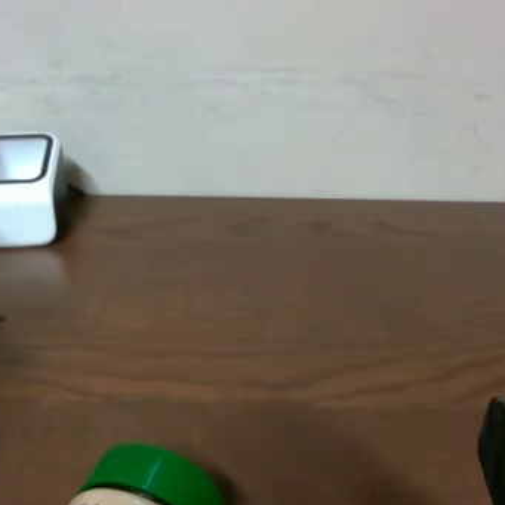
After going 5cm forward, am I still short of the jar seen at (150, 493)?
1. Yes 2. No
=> 1.
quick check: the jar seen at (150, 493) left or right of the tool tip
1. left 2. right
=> 1.
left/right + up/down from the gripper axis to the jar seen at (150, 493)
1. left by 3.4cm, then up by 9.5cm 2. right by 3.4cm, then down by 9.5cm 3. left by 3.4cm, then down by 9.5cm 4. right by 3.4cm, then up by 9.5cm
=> 3.
